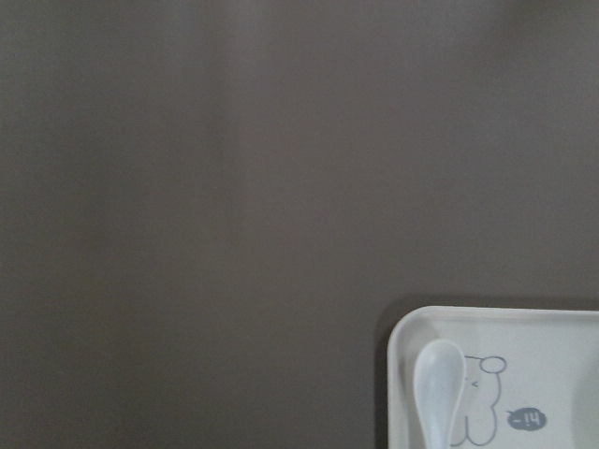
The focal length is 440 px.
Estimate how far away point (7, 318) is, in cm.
31.3
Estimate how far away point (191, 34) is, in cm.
34.0
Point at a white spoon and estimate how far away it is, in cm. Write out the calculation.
Pixel: (440, 369)
Endpoints: (415, 394), (461, 394)
Apparent size = 461 - 415 = 46 px
Real size ~ 3.2 cm
Distance = focal length * real size / apparent size = 440 * 3.2 / 46 = 30.6 cm
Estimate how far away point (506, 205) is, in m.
0.332
